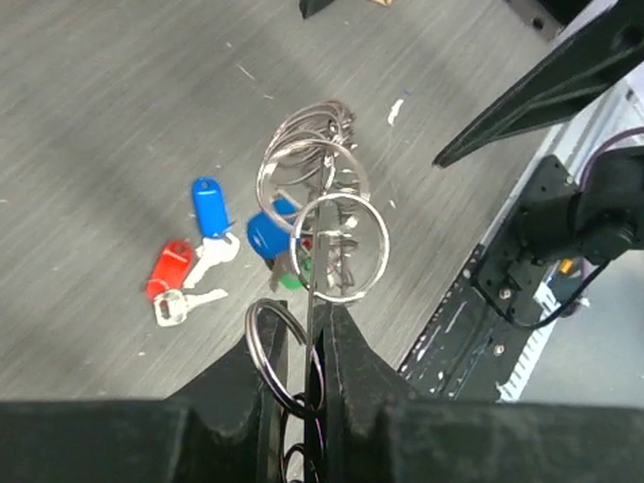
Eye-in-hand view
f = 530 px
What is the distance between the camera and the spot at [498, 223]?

Depth: 0.55 m.

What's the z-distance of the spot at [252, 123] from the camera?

Approximately 0.43 m.

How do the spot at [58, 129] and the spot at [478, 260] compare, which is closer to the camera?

The spot at [58, 129], by the look of it.

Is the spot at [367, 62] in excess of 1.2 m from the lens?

No

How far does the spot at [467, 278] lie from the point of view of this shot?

Looks like 0.52 m.

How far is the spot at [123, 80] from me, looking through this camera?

It's about 0.38 m away.

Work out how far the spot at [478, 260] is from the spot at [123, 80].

Straight line: 0.36 m.

